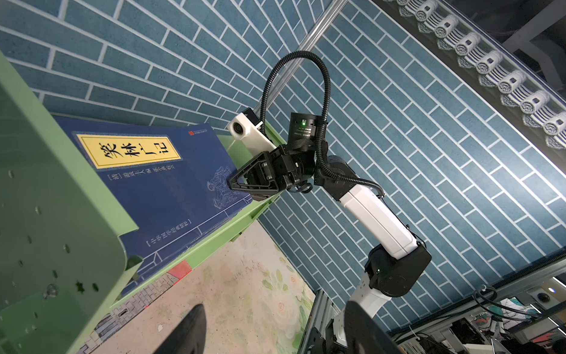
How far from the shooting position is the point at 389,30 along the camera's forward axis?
0.728m

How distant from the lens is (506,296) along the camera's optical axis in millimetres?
639

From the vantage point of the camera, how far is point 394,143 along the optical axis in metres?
0.744

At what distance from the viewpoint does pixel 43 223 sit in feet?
0.410

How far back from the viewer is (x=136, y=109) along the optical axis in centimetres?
50.9

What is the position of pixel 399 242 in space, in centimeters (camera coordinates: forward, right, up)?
(37.9, 21.5, -11.5)

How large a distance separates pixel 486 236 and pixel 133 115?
1095 mm

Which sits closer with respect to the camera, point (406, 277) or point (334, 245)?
point (406, 277)

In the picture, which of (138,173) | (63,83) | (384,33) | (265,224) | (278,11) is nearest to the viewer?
(138,173)

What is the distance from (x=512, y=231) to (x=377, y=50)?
68.4 centimetres

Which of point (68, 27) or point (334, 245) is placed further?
point (334, 245)

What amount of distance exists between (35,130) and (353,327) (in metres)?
0.195

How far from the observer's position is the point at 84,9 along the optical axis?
33.5 centimetres

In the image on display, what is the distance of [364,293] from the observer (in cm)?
45.2

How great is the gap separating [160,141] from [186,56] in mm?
374

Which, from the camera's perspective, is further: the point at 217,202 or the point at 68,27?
the point at 68,27

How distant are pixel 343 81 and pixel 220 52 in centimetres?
44.8

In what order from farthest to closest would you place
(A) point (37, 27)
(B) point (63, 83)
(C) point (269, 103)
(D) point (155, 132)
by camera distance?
(C) point (269, 103)
(B) point (63, 83)
(A) point (37, 27)
(D) point (155, 132)

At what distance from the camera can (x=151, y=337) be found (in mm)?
357

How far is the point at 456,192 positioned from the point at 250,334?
75.7 cm

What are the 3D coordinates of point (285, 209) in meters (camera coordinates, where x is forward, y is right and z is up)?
(0.913, 0.008, -0.143)

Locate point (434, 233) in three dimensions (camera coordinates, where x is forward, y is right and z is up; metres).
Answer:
(0.721, 0.528, -0.189)

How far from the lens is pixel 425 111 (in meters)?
0.704
